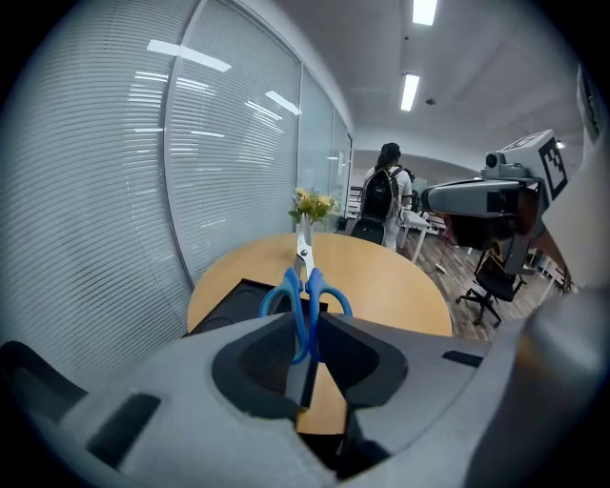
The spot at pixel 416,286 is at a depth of 481 millimeters.
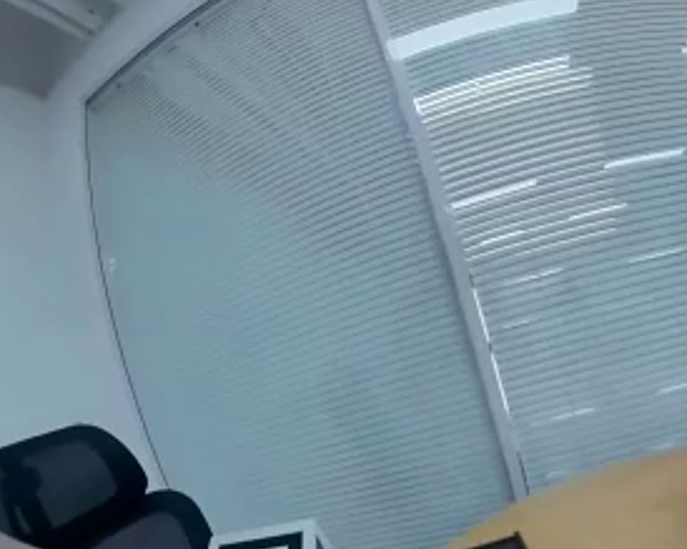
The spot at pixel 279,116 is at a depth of 1085 millimeters.
